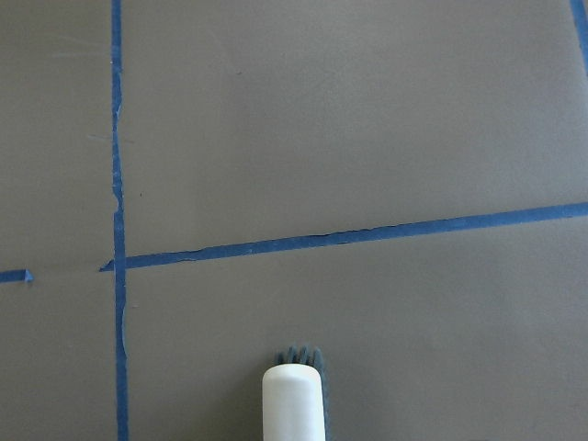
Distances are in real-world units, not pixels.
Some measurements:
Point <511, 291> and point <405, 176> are 11.8 cm apart.
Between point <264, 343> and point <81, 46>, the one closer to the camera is point <264, 343>.
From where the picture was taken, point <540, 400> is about 30.5 cm away.
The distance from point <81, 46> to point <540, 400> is 49.2 cm.
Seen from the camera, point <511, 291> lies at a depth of 32.0 cm.
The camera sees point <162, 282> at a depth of 35.7 cm.
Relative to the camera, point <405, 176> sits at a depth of 34.3 cm.
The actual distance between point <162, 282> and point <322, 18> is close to 26.8 cm.
